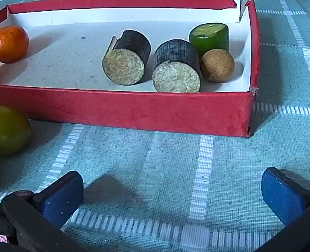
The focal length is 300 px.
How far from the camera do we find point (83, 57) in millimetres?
282

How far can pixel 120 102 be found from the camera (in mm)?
180

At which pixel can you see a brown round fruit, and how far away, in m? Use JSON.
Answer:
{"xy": [217, 65], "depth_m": 0.216}

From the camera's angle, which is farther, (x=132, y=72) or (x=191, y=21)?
(x=191, y=21)

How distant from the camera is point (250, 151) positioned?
0.18m

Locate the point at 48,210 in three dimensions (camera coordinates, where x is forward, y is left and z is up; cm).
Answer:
(9.9, 3.8, -3.0)

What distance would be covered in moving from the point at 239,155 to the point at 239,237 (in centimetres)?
5.6

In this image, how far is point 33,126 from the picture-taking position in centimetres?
21.0

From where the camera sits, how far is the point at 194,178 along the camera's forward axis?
0.545 feet

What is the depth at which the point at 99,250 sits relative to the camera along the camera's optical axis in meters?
0.14

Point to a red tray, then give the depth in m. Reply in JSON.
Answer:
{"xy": [79, 107], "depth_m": 0.191}

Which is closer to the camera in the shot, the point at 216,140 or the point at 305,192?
the point at 305,192

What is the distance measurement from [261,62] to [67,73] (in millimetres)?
176

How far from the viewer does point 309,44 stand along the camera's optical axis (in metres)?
0.28

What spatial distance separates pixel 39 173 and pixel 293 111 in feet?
0.58

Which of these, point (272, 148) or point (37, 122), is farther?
point (37, 122)

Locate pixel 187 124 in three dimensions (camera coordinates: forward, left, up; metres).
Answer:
(0.185, -0.020, 0.001)

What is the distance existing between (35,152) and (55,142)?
0.61 inches

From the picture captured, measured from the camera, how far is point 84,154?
18.8cm
